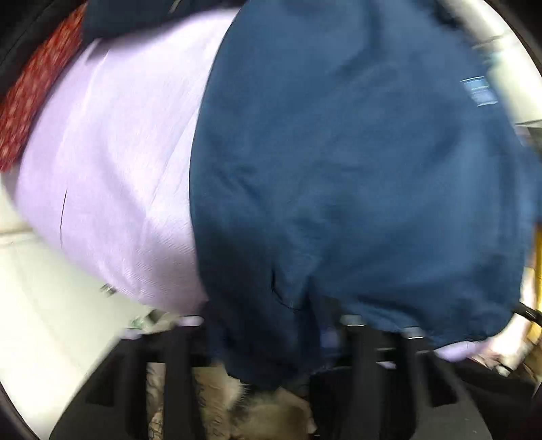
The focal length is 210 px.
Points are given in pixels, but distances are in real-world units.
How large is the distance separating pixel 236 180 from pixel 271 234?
0.121 feet

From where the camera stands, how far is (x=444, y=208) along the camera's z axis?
110 mm

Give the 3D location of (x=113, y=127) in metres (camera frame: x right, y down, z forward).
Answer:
(-0.131, -0.082, 0.120)

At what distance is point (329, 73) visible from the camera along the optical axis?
110 mm

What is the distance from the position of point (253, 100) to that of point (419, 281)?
0.166 m

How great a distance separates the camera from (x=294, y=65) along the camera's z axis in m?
0.110

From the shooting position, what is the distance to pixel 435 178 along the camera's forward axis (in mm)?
110

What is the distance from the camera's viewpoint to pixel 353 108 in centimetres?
11.1

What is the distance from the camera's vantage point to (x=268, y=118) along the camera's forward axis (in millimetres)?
116

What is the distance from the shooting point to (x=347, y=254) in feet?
0.383

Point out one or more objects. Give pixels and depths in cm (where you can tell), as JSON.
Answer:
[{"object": "pale lilac sheet", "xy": [111, 175], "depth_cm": 12.6}, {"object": "red patterned cloth", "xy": [36, 97]}]

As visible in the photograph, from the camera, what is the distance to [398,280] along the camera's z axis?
11.6 centimetres

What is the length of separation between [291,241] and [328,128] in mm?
72

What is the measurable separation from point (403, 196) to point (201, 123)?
142 millimetres

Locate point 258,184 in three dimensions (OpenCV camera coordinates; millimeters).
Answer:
(-7, -24, 116)
